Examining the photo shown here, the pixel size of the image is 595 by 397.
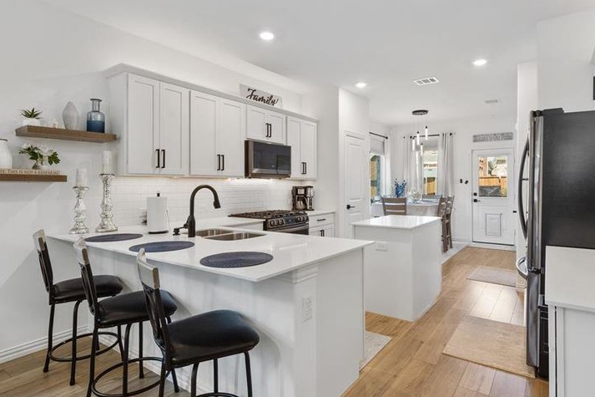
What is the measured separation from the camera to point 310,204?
17.8 ft

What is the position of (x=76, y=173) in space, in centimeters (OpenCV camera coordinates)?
(-185, -22, 305)

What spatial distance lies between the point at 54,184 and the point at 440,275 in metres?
3.95

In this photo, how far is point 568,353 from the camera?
1173mm

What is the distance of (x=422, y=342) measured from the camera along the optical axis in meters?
2.90

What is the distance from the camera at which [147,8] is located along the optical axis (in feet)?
9.61

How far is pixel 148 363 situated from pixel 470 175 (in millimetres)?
6995

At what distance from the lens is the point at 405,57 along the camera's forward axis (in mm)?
3896

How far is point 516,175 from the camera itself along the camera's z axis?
5823mm

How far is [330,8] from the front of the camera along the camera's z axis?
9.31 ft

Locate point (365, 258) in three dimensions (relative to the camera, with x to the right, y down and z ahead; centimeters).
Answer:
(70, 60, 355)

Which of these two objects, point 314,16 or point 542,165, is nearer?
point 542,165

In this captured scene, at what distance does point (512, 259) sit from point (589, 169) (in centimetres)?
437

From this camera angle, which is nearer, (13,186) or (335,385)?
(335,385)

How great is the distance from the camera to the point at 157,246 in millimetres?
2217

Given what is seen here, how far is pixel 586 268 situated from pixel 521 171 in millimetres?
1245

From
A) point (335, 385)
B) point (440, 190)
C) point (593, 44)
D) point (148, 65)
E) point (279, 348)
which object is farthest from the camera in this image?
point (440, 190)

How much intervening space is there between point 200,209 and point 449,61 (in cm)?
341

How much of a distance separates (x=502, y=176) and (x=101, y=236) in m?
7.22

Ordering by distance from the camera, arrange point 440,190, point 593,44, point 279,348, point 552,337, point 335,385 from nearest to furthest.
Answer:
1. point 552,337
2. point 279,348
3. point 335,385
4. point 593,44
5. point 440,190

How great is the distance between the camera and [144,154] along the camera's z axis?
331 centimetres

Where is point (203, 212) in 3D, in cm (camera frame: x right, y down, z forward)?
(-108, 15, 413)

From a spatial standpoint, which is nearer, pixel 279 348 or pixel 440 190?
pixel 279 348
